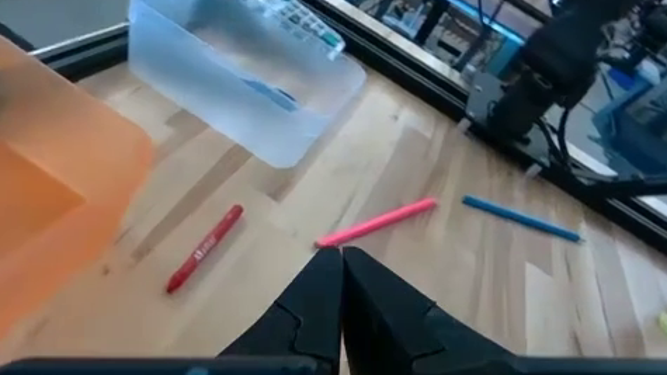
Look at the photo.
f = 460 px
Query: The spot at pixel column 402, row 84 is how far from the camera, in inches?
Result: 24.2 inches
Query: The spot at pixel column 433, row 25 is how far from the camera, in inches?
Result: 116.9 inches
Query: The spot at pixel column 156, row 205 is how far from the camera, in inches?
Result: 11.5 inches
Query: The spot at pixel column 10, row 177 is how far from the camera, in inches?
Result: 10.0 inches
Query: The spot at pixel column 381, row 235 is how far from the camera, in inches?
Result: 14.8 inches
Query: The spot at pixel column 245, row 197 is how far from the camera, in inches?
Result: 13.1 inches
